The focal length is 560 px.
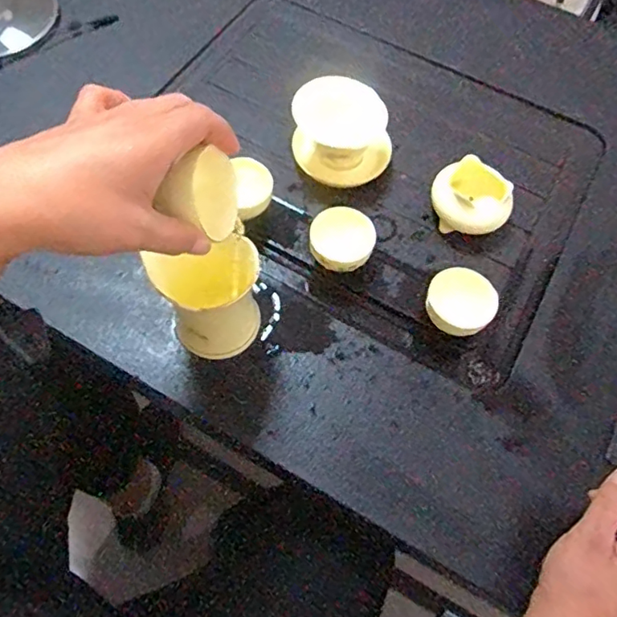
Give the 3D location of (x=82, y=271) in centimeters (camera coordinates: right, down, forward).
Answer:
(-21.2, -3.5, 52.1)

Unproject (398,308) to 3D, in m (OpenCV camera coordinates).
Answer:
(0.086, 0.000, 0.527)

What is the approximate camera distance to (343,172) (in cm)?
57.7

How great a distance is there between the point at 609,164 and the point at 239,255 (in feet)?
1.49

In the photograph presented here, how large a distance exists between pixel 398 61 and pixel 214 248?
16.36 inches

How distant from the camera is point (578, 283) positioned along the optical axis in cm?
54.6

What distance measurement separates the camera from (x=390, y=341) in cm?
51.8

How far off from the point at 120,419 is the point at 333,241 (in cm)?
31.4

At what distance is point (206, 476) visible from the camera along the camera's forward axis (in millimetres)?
614

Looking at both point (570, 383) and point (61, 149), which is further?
point (570, 383)

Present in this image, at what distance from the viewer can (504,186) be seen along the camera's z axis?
0.53m

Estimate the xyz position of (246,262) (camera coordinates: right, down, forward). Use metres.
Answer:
(-0.048, -0.036, 0.429)

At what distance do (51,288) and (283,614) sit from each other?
383 millimetres

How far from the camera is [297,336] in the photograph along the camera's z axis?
1.661 ft

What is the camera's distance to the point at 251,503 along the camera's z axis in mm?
600

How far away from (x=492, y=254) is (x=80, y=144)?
1.358 ft

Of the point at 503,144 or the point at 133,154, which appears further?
the point at 503,144

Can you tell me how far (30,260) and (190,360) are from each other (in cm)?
17.9

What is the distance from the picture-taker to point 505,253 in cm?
56.1

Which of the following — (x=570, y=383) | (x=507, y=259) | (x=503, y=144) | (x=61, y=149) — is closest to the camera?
(x=61, y=149)

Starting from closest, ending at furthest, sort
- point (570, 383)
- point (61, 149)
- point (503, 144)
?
point (61, 149) < point (570, 383) < point (503, 144)

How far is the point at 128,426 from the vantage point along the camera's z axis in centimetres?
61.7

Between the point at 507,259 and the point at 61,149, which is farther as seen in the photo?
the point at 507,259
